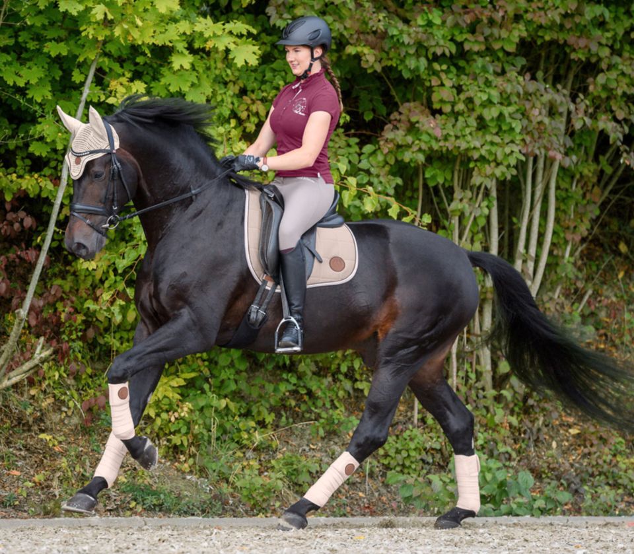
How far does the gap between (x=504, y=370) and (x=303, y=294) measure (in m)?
7.60

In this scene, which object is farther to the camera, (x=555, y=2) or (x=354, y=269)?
(x=555, y=2)

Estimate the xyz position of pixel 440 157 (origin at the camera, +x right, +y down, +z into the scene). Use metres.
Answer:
(1.24, -1.20, 18.69)

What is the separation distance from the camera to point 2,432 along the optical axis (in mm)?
15477

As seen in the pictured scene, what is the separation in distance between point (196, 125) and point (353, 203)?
5.19m

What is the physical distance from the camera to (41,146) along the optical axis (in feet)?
51.3

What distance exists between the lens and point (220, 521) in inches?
508

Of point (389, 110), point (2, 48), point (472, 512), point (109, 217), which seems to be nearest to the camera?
point (109, 217)

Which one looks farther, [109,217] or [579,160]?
[579,160]

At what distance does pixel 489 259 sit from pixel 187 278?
11.1 ft

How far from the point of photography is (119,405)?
10.5 meters

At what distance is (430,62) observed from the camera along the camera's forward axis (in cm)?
1781

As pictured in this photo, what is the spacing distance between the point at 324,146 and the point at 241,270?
49.0 inches

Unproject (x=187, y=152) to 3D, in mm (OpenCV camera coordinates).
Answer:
(-791, -765, 11383)

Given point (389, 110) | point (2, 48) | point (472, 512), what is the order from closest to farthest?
point (472, 512)
point (2, 48)
point (389, 110)

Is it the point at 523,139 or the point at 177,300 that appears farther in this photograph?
the point at 523,139

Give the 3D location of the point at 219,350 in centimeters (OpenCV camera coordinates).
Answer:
(-90, 68, 1717)

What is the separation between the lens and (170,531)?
437 inches

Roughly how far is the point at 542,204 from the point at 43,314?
644cm

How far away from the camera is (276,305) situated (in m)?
11.4

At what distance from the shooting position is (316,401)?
719 inches

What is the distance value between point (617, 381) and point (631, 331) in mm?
8661

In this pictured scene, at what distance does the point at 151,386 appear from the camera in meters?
11.4
